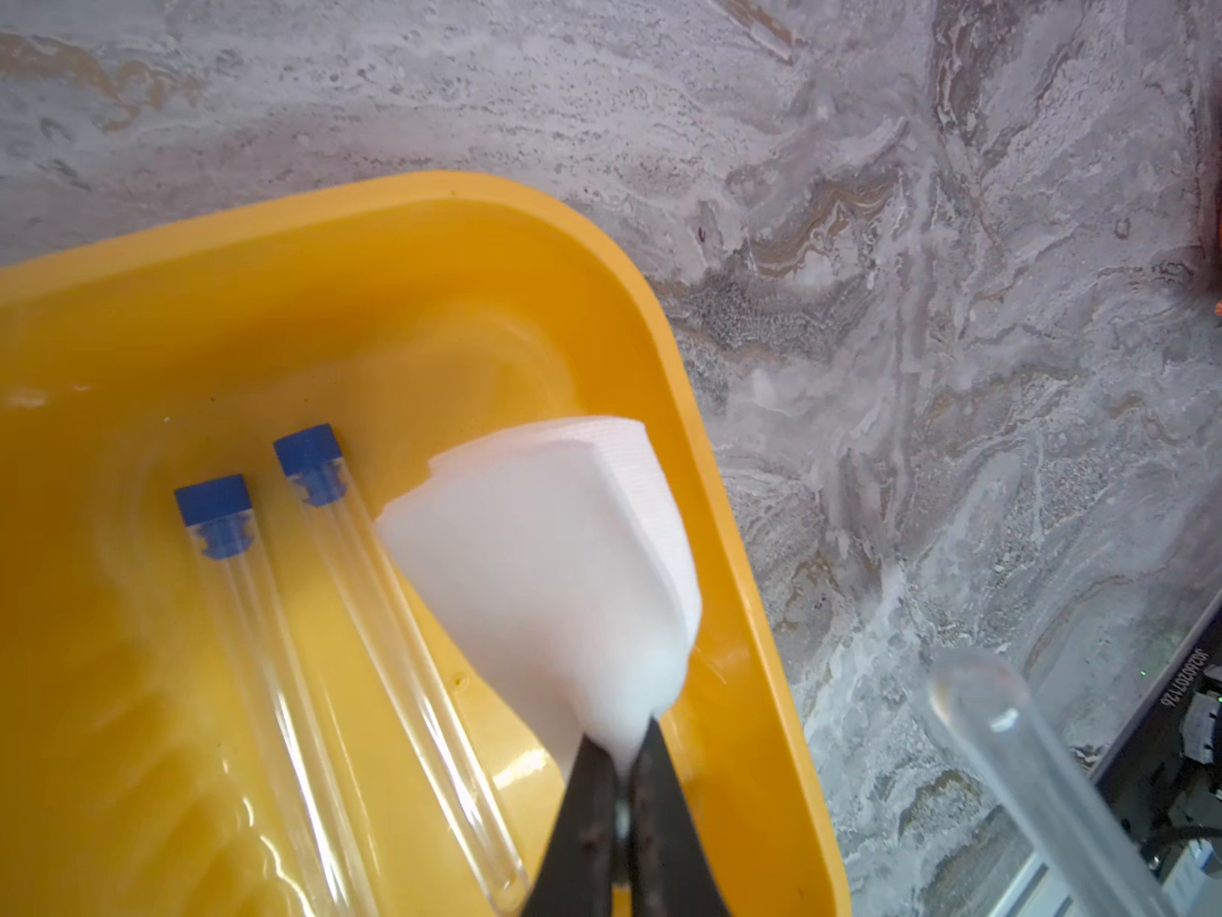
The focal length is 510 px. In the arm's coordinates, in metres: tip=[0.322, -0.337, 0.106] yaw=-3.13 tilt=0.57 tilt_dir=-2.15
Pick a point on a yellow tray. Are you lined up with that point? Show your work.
Yellow tray: pixel (688, 445)
Spot straight below the gripper: (538, 604)
Error right in the picture ≈ 0.027 m
Error up in the picture ≈ 0.051 m
Picture right, in the arm's axes = (cos(yaw), sin(yaw)) = (cos(-3.13), sin(-3.13)) = (-1.000, -0.012)
Picture up, in the arm's axes = (-sin(yaw), cos(yaw)) = (0.012, -1.000)
Move = error right × picture right + error up × picture up = 0.027 × (-1.000, -0.012) + 0.051 × (0.012, -1.000) = (-0.026, -0.051) m
New position = tip + move = (0.322, -0.337) + (-0.026, -0.051) = (0.296, -0.388) m
Distance to move = √((-0.026)² + (-0.051)²) = 0.057 m
Lined up (within 0.02 m)? 0.057 ≥ 0.02, so no
